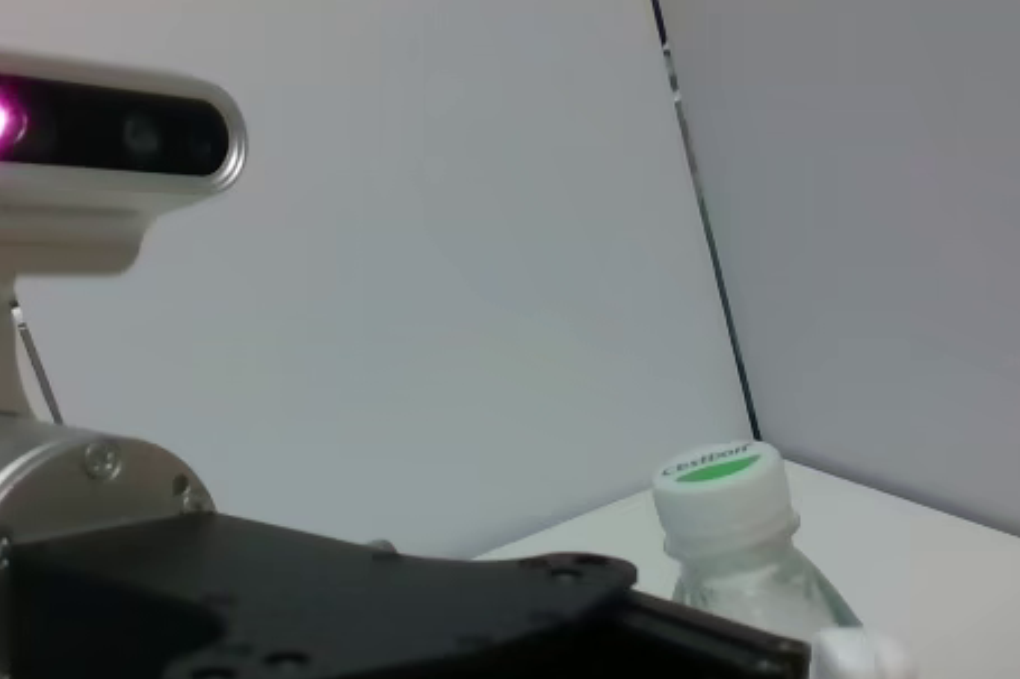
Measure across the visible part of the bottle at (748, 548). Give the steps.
True size ≈ 3.3 cm
Edge pixels: (678, 582), (797, 526)
Apparent size = √((797 - 678)² + (582 - 526)²) = 132 px
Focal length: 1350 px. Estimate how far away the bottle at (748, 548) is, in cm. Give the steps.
Depth = focal length × true size / apparent size = 1350 × 3.3 / 132 = 33.8 cm
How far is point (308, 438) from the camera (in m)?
0.795
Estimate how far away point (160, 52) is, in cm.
73.0
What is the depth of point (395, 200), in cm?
78.4
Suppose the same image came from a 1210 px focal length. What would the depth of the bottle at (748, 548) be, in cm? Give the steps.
Depth = focal length × true size / apparent size = 1210 × 3.3 / 132 = 30.2 cm
